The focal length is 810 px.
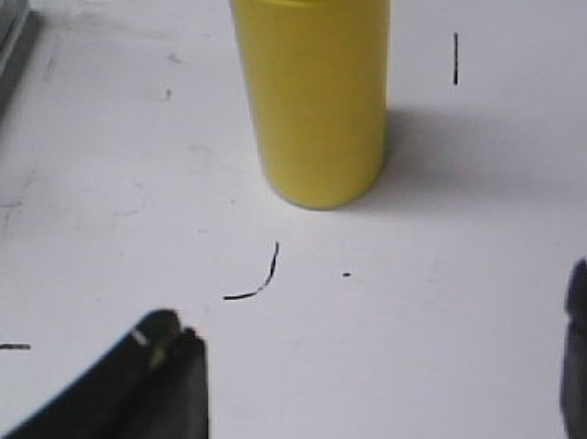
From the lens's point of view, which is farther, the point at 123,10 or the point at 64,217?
the point at 123,10

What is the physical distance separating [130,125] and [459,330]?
19.7 centimetres

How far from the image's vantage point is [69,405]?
90mm

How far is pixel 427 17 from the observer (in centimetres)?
45.0

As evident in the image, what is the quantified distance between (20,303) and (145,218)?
65 millimetres

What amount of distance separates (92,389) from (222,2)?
40.0cm

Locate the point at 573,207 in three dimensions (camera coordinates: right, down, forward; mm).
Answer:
(135, -6, 382)

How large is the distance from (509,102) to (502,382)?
15.1 cm

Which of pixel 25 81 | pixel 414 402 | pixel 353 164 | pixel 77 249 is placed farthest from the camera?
pixel 25 81

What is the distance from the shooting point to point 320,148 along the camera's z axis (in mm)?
346

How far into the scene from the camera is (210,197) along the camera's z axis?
40.0 centimetres

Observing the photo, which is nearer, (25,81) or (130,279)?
(130,279)

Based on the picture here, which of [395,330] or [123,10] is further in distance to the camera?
[123,10]

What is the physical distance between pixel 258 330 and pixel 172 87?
14.8 cm

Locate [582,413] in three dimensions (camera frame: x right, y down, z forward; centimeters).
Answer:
(3.7, 2.5, 10.5)

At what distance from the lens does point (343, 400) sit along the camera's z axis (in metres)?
0.345

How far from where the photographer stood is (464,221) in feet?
1.256

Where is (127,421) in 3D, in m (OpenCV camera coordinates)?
(-0.017, 0.021, 0.089)

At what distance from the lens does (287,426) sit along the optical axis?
342mm

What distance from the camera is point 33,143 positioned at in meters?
0.422

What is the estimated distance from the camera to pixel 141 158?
0.414 meters

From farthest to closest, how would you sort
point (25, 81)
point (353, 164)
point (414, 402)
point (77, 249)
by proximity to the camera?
point (25, 81), point (77, 249), point (353, 164), point (414, 402)

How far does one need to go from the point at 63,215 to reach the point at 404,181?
0.165 m
